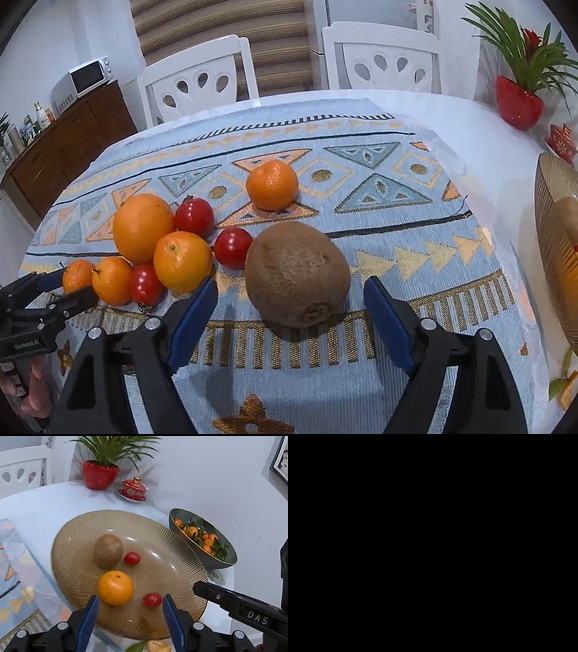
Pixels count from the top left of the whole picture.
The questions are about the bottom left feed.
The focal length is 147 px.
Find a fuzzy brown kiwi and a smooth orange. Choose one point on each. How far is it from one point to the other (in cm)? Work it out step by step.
Fuzzy brown kiwi: pixel (108, 551), depth ~ 25.3 cm
Smooth orange: pixel (115, 587), depth ~ 20.9 cm
Offset across the image ~ 5.9 cm
Depth offset = 25.3 - 20.9 = 4.4 cm
Distance = sqrt(offset across the image**2 + depth offset**2) = sqrt(5.9**2 + 4.4**2) = 7.4 cm
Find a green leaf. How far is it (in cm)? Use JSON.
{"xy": [134, 651], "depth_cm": 18.7}
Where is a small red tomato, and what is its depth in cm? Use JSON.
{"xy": [152, 599], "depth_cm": 23.9}
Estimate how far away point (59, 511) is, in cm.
37.3
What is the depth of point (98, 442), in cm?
39.7
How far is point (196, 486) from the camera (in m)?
0.474
